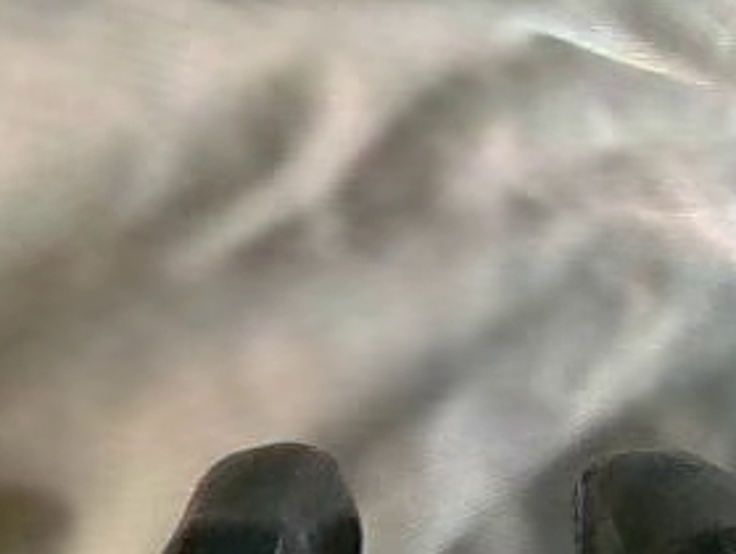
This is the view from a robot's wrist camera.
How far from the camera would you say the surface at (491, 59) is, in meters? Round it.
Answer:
Approx. 0.19 meters.
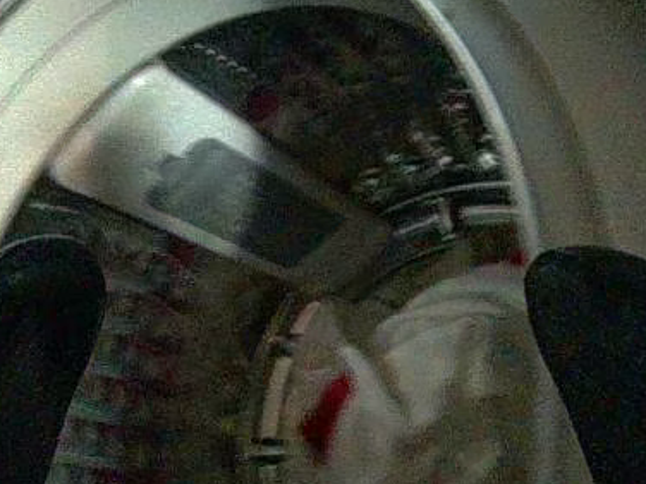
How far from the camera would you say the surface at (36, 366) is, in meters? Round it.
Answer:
Approx. 0.07 meters.
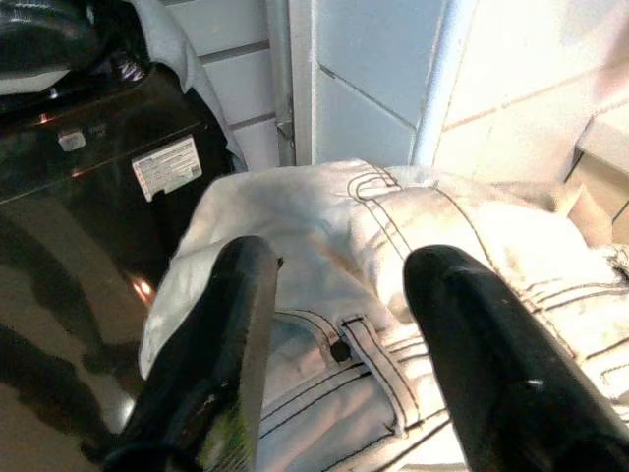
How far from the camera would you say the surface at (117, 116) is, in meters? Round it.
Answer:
Approx. 0.32 meters.
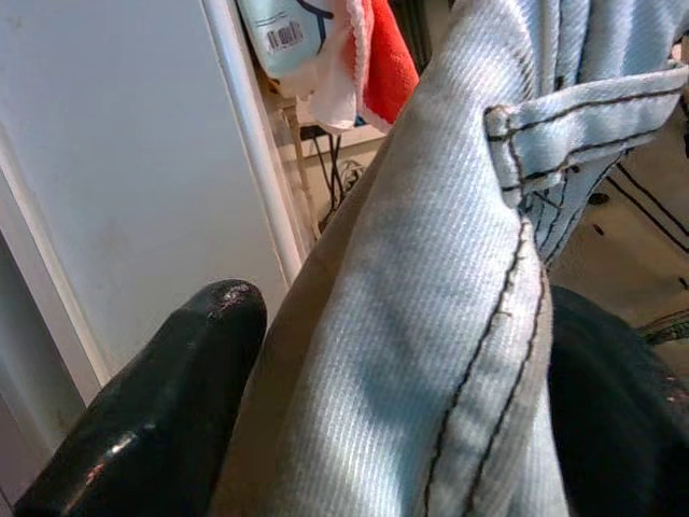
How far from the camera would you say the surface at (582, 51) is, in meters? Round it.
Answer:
Approx. 0.08 meters.
